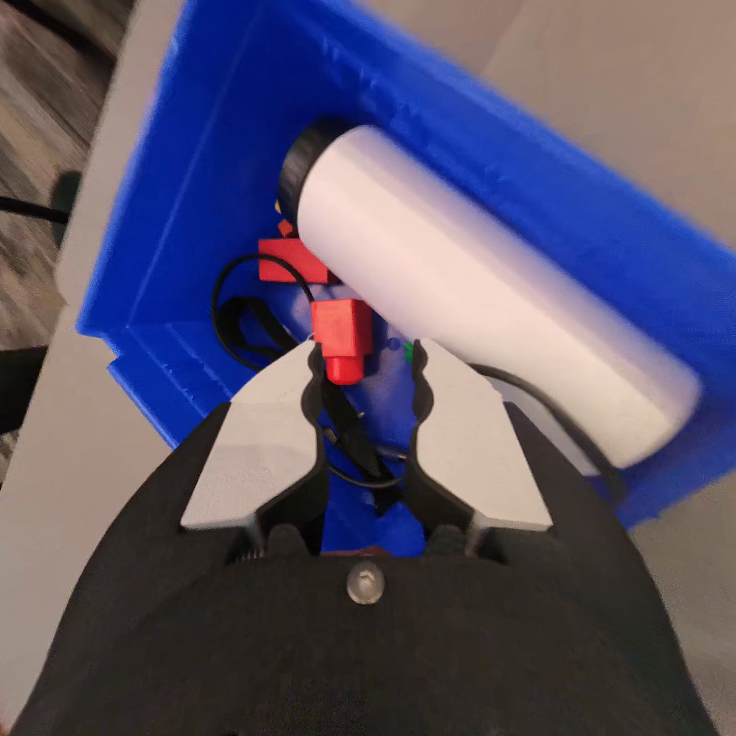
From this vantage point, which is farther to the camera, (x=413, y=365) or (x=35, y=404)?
(x=35, y=404)

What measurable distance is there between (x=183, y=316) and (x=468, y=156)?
0.22 metres

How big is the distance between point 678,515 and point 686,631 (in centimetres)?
7.6

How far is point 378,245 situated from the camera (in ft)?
0.46

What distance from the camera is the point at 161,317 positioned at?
8.87 inches

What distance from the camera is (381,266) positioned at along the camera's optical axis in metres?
0.14

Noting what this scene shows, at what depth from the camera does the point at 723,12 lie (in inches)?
5.56

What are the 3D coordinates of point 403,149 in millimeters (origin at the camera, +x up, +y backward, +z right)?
(106, -149, 17)

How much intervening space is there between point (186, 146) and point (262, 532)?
19.4 cm

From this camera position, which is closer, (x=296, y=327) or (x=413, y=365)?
(x=413, y=365)

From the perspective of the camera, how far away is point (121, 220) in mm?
165

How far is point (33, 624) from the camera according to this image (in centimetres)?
59.3

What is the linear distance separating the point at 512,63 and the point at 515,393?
188mm

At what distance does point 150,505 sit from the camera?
0.06 metres

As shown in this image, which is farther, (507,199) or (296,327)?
(296,327)

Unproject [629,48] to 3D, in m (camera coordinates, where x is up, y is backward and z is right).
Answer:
(0.160, -0.154, 0.131)

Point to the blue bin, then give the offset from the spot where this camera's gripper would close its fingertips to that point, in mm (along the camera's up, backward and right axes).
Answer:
[557,167], offset (52, 47, 59)

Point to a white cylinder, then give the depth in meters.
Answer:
(478, 303), 0.126 meters

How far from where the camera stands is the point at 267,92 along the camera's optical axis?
0.550 feet
